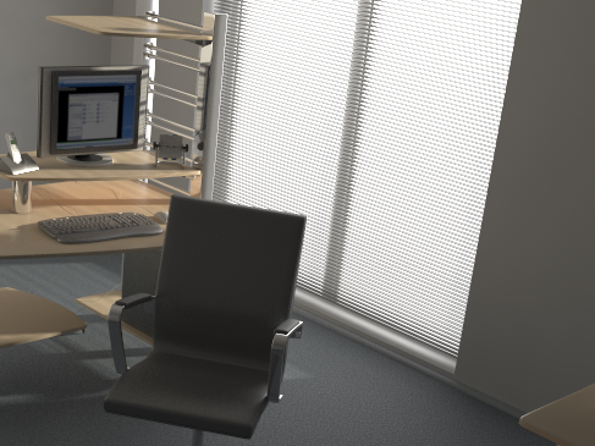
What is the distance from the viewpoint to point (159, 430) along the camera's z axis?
14.2 feet

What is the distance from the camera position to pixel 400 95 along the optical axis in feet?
17.5

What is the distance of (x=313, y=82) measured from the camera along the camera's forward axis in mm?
5572

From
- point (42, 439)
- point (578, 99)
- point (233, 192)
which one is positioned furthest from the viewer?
point (233, 192)

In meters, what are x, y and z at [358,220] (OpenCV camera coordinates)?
(0.31, -0.01, 5.46)

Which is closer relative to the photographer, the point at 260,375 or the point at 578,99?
the point at 260,375

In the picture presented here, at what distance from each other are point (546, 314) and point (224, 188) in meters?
2.20

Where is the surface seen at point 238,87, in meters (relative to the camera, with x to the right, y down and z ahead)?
(-0.33, -0.75, 6.13)

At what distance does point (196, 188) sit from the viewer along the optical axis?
4.88 metres

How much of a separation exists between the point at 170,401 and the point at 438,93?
2368 millimetres

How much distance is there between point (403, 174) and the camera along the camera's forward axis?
522 centimetres

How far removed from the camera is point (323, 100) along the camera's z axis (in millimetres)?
5694

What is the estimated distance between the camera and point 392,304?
537cm

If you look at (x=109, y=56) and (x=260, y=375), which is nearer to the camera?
(x=260, y=375)

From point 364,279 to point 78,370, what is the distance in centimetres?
155

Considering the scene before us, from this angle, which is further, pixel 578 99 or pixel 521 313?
pixel 521 313

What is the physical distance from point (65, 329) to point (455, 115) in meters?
2.04

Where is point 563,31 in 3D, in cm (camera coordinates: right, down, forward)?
(108, -77, 446)

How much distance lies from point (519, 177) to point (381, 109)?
38.7 inches

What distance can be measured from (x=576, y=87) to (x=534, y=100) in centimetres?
20

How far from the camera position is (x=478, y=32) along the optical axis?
16.3 feet

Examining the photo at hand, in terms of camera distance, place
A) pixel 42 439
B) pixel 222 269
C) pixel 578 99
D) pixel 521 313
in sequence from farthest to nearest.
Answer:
pixel 521 313, pixel 578 99, pixel 42 439, pixel 222 269

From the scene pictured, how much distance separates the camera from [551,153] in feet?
15.0
